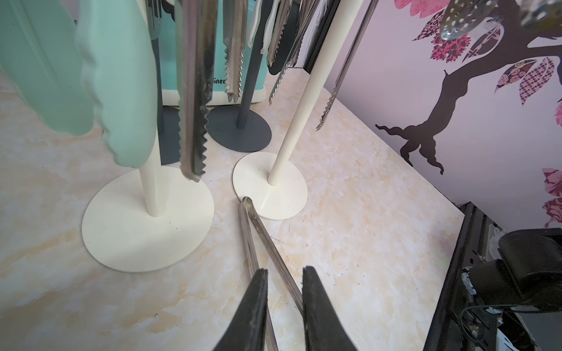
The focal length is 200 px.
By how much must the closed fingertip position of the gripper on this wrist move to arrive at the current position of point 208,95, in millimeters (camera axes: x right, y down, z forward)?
(-34, -81, -6)

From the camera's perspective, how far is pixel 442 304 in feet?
1.065

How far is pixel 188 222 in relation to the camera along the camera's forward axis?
25.6cm

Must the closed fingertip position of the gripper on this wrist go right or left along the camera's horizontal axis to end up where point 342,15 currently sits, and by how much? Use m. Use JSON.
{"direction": "right", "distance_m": 0.055}

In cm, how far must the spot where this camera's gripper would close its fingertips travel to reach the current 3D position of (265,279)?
1.6

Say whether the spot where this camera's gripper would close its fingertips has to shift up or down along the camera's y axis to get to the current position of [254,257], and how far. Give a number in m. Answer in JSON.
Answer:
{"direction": "down", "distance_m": 0.055}

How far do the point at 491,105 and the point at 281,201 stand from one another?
615mm

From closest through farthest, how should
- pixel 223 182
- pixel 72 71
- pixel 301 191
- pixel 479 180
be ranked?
pixel 72 71, pixel 223 182, pixel 301 191, pixel 479 180

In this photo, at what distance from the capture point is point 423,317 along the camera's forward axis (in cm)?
29.9

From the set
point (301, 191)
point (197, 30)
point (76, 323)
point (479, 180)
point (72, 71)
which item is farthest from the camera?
point (479, 180)

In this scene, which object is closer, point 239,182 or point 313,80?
point 313,80

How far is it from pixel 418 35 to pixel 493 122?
12.01 inches

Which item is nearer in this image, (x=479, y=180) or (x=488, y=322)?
(x=488, y=322)

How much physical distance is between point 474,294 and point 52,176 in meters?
0.656

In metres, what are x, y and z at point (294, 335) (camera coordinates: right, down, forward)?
(0.013, 0.180, 0.225)

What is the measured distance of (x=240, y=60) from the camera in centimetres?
15.4

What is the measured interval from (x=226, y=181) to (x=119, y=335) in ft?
0.645

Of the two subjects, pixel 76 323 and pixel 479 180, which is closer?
pixel 76 323

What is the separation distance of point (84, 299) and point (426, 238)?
0.547m

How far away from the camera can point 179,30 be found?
74 mm

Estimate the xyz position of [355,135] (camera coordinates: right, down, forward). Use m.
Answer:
(0.218, -0.093, 0.592)

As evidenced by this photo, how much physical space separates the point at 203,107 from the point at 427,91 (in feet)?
2.377

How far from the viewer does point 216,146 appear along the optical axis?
0.361 m

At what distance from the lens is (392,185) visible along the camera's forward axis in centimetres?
49.7

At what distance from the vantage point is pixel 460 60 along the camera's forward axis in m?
0.530

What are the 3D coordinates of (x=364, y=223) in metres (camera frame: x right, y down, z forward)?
(0.157, 0.100, 0.378)

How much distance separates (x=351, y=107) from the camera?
778mm
